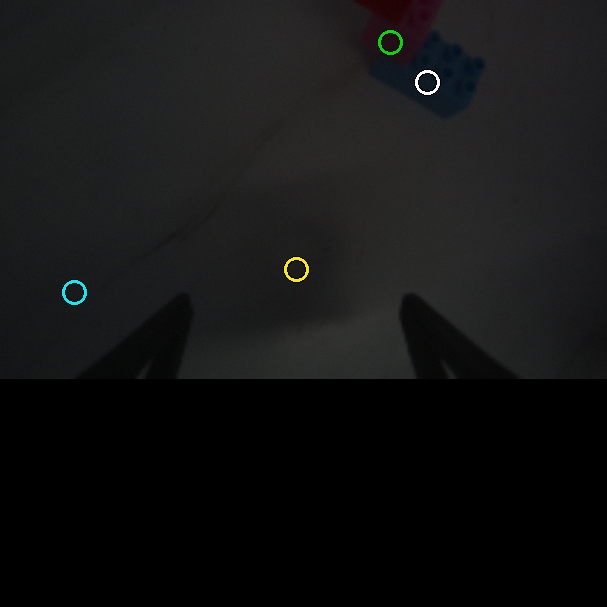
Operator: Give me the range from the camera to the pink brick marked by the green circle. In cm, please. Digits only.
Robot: 12.2
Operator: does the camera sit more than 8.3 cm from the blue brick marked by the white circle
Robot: Yes
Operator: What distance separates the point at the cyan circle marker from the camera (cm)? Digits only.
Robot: 12.0
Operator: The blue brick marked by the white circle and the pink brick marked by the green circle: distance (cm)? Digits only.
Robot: 3.4
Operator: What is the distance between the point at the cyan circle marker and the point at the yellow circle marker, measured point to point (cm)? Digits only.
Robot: 12.6
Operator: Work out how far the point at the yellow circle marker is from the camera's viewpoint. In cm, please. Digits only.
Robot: 13.2
